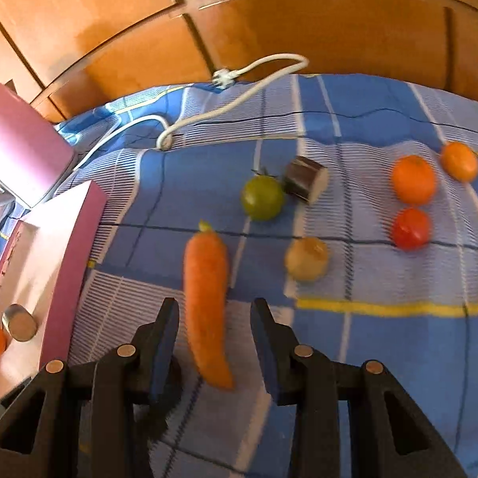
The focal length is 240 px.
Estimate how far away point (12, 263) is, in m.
0.268
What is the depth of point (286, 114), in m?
0.234
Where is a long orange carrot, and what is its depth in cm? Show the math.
Pixel: (205, 295)
Opposite edges: (184, 307), (224, 305)
Size in the image = √((224 − 184)² + (307 − 305)²) = 40 px
True size ≈ 2.4 cm
Depth = focal length × true size / size in the image = 240 × 2.4 / 40 = 14.4 cm
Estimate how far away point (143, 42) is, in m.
0.287
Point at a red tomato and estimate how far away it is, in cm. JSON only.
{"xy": [411, 229], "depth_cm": 11.6}
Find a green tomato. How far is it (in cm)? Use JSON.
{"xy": [262, 198], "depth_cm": 16.4}
